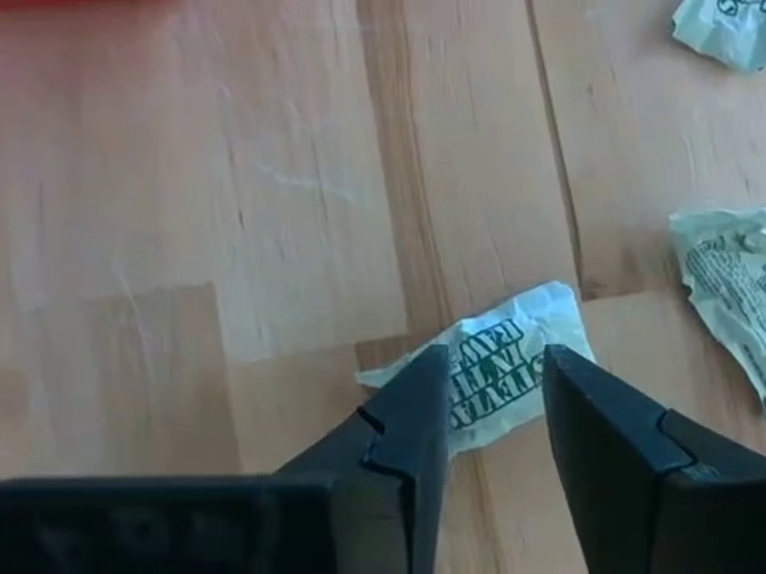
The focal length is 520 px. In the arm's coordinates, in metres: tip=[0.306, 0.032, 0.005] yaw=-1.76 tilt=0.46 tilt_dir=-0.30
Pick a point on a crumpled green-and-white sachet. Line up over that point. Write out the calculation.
Crumpled green-and-white sachet: pixel (487, 370)
Going straight down, the gripper lands at: (503, 370)
Gap right in the picture ≈ -0.003 m
Gap up in the picture ≈ 0.000 m
Picture right, in the arm's axes = (cos(yaw), sin(yaw)) = (cos(-1.76), sin(-1.76)) = (-0.188, -0.982)
Picture up, in the arm's axes = (-sin(yaw), cos(yaw)) = (0.982, -0.188)
Move = gap right × picture right + gap up × picture up = -0.003 × (-0.188, -0.982) + 0.000 × (0.982, -0.188) = (0.001, 0.003) m
Target = tip + move = (0.306, 0.032) + (0.001, 0.003) = (0.307, 0.035) m
Length of the move = √(0.001² + 0.003²) = 0.003 m
Already lined up (within 0.02 m)? 0.003 < 0.02, so yes
